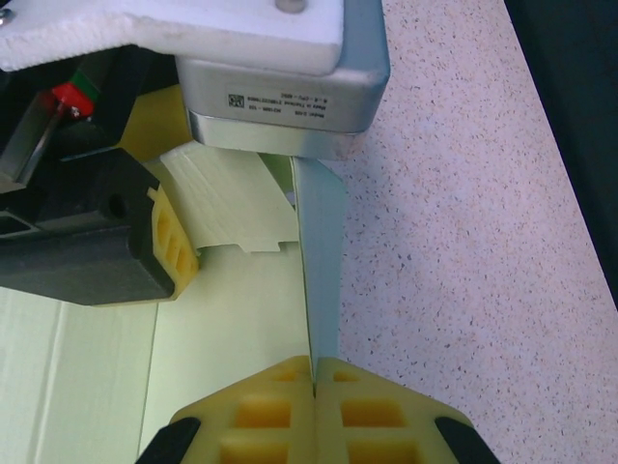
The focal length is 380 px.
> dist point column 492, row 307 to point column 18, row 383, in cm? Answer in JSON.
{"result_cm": 31}
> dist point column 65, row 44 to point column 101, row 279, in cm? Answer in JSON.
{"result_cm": 7}
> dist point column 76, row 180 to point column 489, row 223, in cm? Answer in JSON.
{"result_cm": 31}
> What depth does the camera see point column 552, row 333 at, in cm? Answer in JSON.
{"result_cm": 34}
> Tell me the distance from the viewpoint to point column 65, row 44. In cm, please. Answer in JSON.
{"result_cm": 6}
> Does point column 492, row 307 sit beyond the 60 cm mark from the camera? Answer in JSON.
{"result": false}
